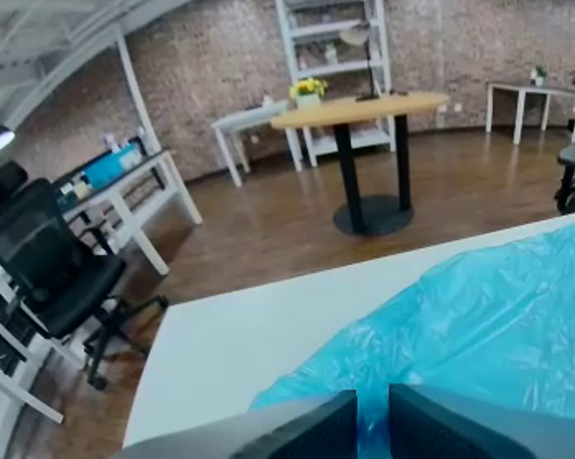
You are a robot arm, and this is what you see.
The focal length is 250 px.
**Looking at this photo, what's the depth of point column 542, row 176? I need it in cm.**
145.3

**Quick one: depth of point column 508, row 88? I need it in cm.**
211.0

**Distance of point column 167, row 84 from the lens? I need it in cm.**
323.9

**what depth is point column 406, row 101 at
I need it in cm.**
107.7

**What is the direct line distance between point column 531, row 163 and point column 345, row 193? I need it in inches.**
77.9

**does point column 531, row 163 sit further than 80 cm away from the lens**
Yes.

